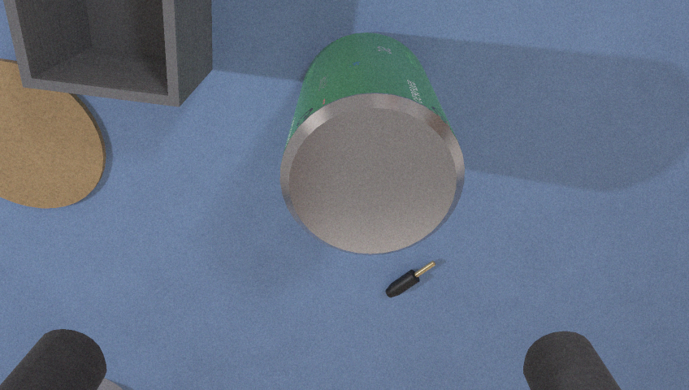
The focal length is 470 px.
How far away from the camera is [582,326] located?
376 millimetres

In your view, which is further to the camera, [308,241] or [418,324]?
[418,324]

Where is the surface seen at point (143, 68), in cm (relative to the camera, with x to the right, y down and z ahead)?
(-10.5, -6.6, 24.4)

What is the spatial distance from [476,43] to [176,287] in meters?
0.27

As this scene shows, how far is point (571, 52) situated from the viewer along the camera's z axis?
26.6 centimetres

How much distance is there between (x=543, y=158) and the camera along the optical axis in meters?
0.30

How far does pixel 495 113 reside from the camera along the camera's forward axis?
28.5 cm

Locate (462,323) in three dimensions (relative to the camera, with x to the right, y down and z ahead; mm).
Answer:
(95, 103, 376)

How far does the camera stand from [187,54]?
22.2 cm

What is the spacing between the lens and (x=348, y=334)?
38.4 cm

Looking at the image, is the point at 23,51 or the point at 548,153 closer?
the point at 23,51

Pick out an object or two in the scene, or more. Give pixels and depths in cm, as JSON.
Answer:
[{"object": "coaster", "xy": [45, 145], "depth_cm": 29.4}, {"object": "plug", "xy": [407, 280], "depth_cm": 34.1}, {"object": "can", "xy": [370, 149], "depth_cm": 17.7}]

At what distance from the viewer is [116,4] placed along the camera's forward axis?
0.25 m

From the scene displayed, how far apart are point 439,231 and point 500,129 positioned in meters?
0.08

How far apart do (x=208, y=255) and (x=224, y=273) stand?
0.02 m

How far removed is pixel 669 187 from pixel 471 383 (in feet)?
0.74

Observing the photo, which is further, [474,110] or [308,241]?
[308,241]

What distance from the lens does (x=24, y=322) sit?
14.97 inches
